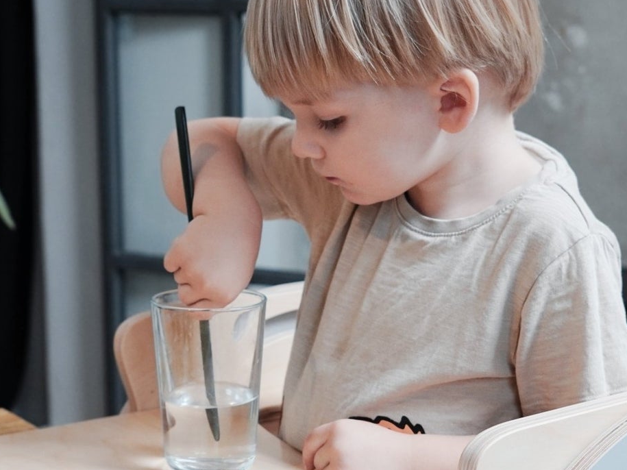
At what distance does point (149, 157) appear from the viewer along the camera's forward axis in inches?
115

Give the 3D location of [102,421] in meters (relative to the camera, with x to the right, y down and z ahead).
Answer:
(-0.20, 0.17, 1.09)

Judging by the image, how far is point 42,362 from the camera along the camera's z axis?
3.30 metres

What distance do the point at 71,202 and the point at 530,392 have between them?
7.35ft

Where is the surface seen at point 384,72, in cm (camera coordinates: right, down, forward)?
(6, -13, 95)

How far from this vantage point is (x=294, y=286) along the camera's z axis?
130 cm

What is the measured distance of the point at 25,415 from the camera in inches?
132

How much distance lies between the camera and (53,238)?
3.06 metres

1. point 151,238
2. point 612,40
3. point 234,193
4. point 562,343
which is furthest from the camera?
point 151,238

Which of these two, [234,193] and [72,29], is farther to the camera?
[72,29]

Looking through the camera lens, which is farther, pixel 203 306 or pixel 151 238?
pixel 151 238

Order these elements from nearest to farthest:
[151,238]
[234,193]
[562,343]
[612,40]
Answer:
[562,343], [234,193], [612,40], [151,238]

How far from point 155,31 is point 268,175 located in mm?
1703

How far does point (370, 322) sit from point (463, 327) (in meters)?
0.10

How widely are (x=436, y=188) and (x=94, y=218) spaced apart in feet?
6.90

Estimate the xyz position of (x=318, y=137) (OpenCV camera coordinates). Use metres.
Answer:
(0.00, -0.08, 0.99)

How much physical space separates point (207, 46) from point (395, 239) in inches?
69.5

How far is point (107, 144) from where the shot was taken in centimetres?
290

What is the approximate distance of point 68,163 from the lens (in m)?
3.04

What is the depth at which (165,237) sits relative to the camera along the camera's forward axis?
9.73ft

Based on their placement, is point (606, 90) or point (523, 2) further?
point (606, 90)

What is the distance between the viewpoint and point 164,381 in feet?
3.18

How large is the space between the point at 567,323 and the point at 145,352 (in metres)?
0.43
